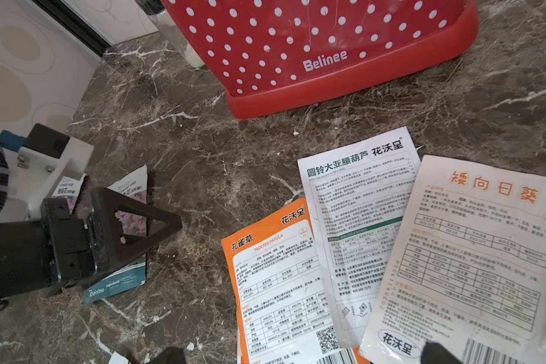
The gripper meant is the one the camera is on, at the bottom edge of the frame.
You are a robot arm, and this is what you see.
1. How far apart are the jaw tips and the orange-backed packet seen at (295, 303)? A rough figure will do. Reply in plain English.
I estimate 13 cm.
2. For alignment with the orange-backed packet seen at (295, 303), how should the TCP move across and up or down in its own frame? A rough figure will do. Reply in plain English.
The alignment correction needed for the orange-backed packet seen at (295, 303) in the gripper frame is 1 cm to the left and 8 cm down.
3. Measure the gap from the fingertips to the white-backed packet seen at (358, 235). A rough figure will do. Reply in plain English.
About 14 cm from the white-backed packet seen at (358, 235).
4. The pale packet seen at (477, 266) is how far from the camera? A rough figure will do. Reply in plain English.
I'd say 18 cm.
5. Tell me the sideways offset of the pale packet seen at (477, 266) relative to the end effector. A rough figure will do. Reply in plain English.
13 cm to the right, roughly.
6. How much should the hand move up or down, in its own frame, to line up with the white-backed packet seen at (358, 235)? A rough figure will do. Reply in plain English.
For the arm to point straight at the white-backed packet seen at (358, 235), its up/down shift in gripper coordinates is 3 cm down.
